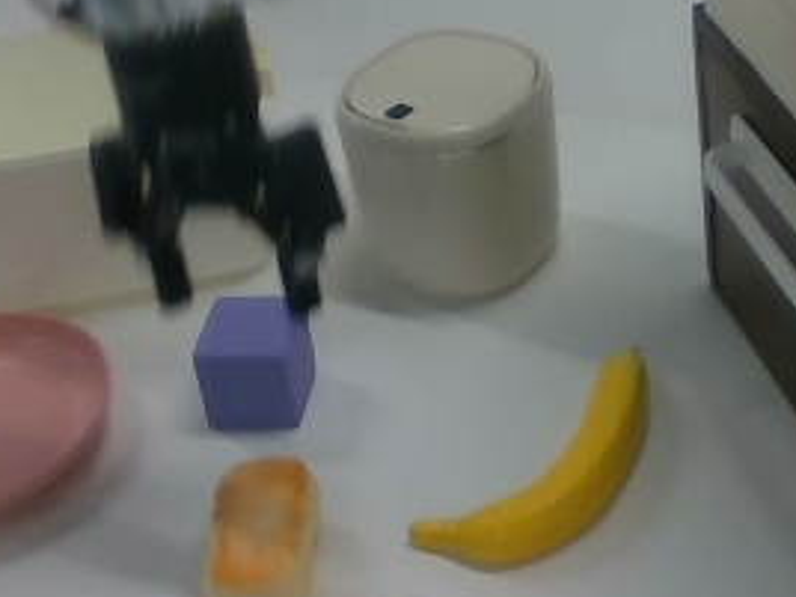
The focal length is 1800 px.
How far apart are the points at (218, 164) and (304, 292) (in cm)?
7.8
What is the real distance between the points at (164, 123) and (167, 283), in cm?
11.8
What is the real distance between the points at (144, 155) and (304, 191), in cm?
10.5
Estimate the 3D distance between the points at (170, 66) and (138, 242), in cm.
12.4
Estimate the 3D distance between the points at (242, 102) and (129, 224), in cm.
11.7
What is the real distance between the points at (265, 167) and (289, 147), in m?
0.040
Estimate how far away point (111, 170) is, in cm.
96.0
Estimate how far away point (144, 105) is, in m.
0.894
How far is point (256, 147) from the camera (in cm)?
90.6
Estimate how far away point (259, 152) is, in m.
0.906
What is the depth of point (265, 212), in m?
0.910
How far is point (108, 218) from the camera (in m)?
0.974
